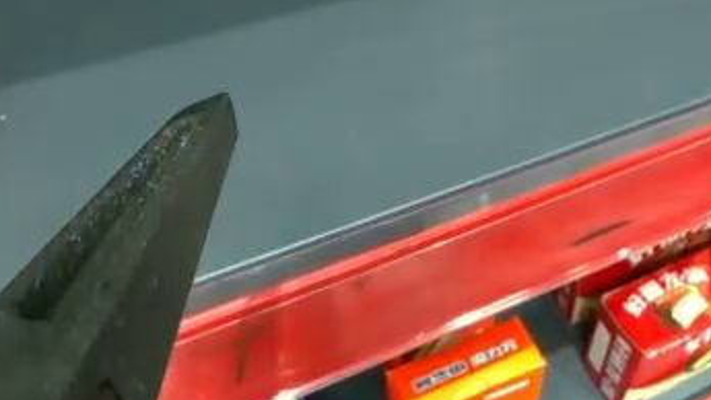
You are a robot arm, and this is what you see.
<question>depth from camera for point column 188, row 196
A: 5.3 centimetres
B: 1.2 centimetres
C: 2.5 centimetres
D: 11.0 centimetres</question>
<answer>D: 11.0 centimetres</answer>
<question>From the camera, how far is point column 503, row 97?
A: 6.5 centimetres
B: 12.8 centimetres
C: 25.2 centimetres</question>
<answer>C: 25.2 centimetres</answer>
<question>Please estimate how far point column 188, row 196 lies from point column 306, row 376.
A: 13.6 centimetres
B: 26.7 centimetres
C: 6.9 centimetres</question>
<answer>A: 13.6 centimetres</answer>
<question>As seen in the photo, which lies farther from the camera: point column 662, row 267 or point column 306, row 376?
A: point column 306, row 376
B: point column 662, row 267</question>
<answer>B: point column 662, row 267</answer>
<question>Would point column 217, row 320 be more than 49 centimetres from the camera in this shot?
A: No
B: Yes</question>
<answer>A: No</answer>
<question>What's the depth of point column 328, row 349 in this frame?
A: 22.9 centimetres
B: 36.2 centimetres</question>
<answer>A: 22.9 centimetres</answer>
<question>How far off is point column 569, row 3 from whoever took this picture?
A: 15.3 centimetres
B: 28.9 centimetres</question>
<answer>B: 28.9 centimetres</answer>
<question>From point column 328, row 349, how far is point column 569, row 3?
A: 18.1 centimetres
B: 29.0 centimetres</question>
<answer>A: 18.1 centimetres</answer>
